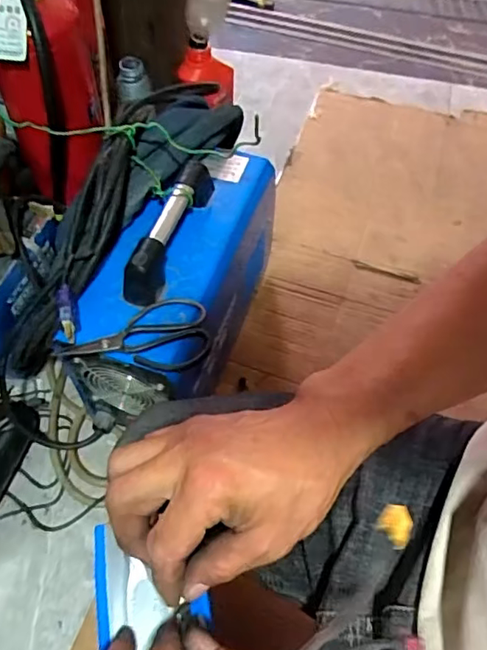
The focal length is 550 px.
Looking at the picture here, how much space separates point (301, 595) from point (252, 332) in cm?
47.8

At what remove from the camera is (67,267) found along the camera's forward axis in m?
0.605

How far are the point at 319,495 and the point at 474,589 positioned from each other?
0.354 feet

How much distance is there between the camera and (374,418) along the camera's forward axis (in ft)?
1.076

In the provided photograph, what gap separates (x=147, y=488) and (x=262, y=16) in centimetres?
134.6

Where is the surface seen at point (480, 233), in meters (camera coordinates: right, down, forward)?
(0.419, -0.160, 1.010)

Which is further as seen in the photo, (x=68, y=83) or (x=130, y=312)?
(x=68, y=83)

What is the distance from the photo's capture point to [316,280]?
94.9 centimetres

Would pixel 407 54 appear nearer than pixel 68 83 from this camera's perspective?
No

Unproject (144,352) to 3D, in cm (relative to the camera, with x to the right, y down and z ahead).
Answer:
(-10.6, 3.0, 58.4)

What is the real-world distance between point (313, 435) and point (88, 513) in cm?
50.4

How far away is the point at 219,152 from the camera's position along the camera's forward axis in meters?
0.739

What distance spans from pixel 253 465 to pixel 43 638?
0.517 meters

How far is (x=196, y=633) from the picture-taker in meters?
0.304

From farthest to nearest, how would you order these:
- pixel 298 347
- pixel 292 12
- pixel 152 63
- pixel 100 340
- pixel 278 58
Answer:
1. pixel 292 12
2. pixel 278 58
3. pixel 152 63
4. pixel 298 347
5. pixel 100 340

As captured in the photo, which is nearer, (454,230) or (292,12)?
(454,230)

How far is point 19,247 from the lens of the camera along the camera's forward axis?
0.718 metres

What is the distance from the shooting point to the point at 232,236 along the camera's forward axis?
693 millimetres

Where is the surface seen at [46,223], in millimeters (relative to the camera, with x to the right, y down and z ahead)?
(-272, -138, 758)

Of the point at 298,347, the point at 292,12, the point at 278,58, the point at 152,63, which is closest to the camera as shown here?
the point at 298,347

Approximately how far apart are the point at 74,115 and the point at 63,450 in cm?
45.0

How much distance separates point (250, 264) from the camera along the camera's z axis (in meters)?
0.806

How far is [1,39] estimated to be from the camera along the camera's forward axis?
0.652 metres
